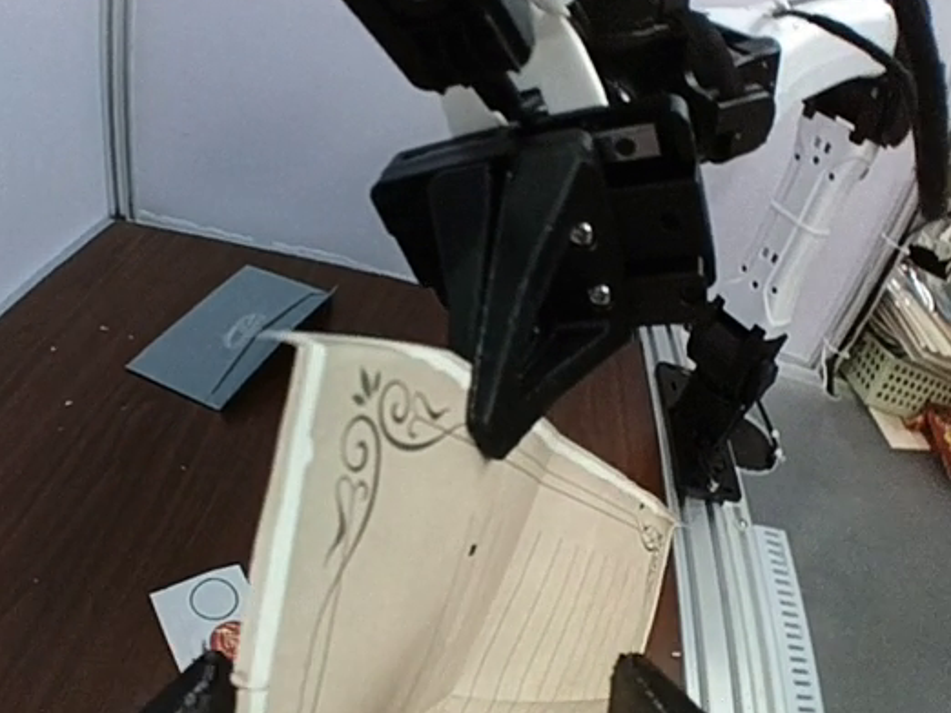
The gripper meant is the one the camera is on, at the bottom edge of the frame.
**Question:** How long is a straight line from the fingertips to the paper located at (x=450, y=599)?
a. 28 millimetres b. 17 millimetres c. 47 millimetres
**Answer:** c. 47 millimetres

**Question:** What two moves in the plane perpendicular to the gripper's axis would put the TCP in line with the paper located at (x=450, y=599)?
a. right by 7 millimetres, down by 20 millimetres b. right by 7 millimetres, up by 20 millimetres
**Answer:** a. right by 7 millimetres, down by 20 millimetres

